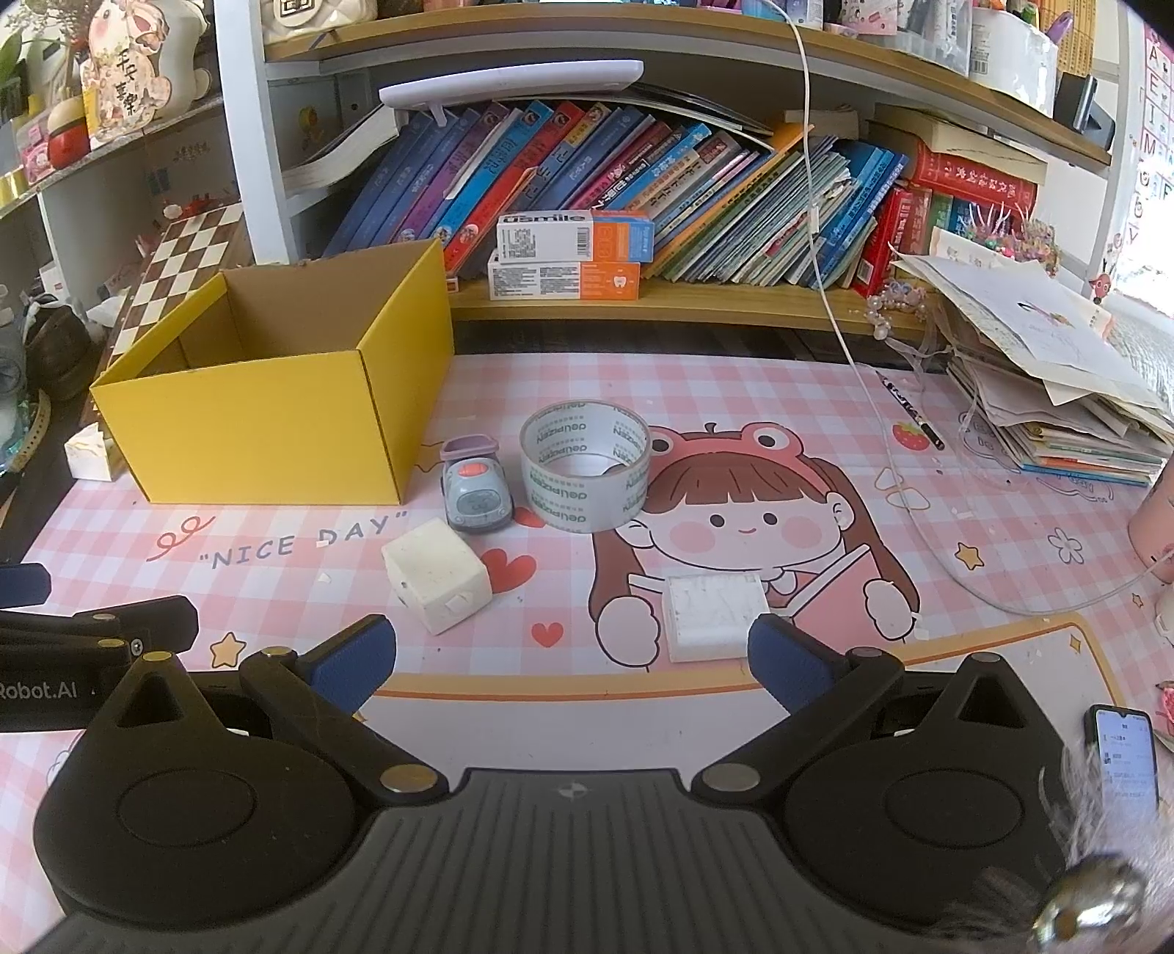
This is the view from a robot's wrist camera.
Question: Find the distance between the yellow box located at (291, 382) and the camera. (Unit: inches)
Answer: 11.3 in

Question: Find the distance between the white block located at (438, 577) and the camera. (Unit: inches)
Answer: 10.9 in

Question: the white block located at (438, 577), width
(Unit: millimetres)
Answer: 47 mm

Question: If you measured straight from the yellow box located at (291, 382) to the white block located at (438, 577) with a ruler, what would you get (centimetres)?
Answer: 14.5 cm

